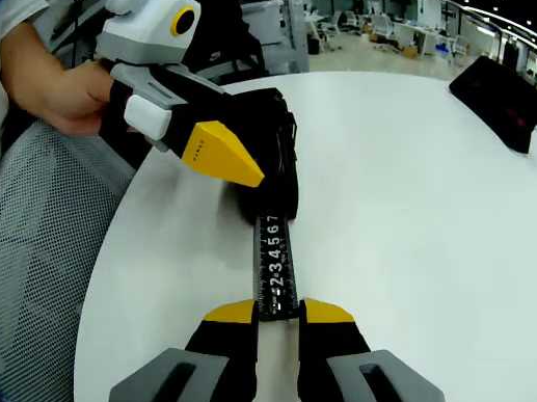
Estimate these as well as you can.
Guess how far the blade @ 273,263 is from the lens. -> 12.6 centimeters.
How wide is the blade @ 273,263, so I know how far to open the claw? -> 2.3 centimeters.
